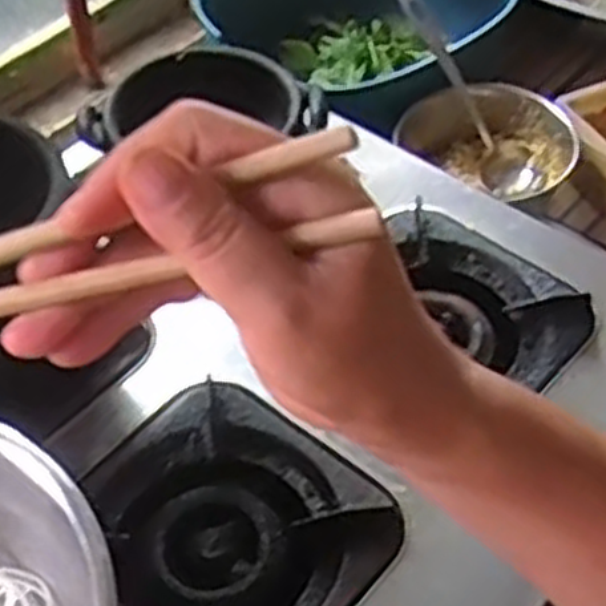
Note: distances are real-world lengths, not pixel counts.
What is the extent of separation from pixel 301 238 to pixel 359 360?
0.037 m

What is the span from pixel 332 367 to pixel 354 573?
1.064 feet

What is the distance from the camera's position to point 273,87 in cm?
78.2

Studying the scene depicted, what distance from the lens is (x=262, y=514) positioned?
60.8 centimetres

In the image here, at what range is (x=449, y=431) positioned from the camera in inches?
11.54

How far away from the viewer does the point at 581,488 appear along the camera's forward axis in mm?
320

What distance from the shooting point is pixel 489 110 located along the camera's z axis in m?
0.932

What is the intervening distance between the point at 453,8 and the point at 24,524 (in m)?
0.736

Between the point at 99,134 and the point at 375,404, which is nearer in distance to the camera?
the point at 375,404

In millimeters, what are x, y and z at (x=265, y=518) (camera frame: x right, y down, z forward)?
(-23, 133, 607)

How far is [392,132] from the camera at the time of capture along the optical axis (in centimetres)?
89.4

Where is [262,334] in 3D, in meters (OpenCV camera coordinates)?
(-0.011, 0.009, 0.266)

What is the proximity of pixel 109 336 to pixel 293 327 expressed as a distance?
0.070 metres

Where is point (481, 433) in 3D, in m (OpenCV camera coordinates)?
(0.055, 0.040, 0.298)

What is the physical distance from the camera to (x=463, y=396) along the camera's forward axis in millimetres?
296

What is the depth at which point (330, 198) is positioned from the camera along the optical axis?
27.1cm

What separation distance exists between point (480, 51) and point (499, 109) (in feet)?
0.494

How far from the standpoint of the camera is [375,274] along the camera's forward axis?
0.276m

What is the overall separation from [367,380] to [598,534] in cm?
11.3
